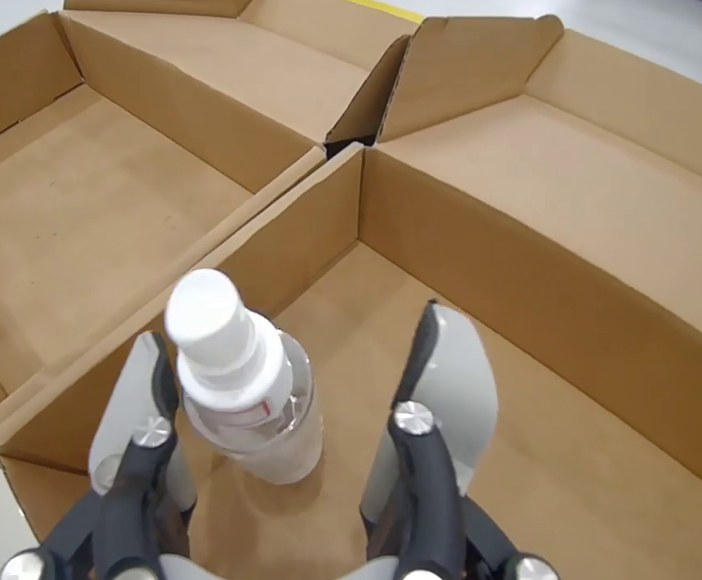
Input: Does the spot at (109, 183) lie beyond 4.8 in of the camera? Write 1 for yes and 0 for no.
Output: 1
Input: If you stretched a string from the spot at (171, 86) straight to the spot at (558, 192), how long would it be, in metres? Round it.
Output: 0.25 m.
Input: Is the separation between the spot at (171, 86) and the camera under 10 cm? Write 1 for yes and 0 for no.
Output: 0
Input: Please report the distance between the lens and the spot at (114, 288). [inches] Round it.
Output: 9 in.
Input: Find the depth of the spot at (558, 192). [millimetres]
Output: 204 mm.
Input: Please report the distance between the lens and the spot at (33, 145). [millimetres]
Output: 308 mm.
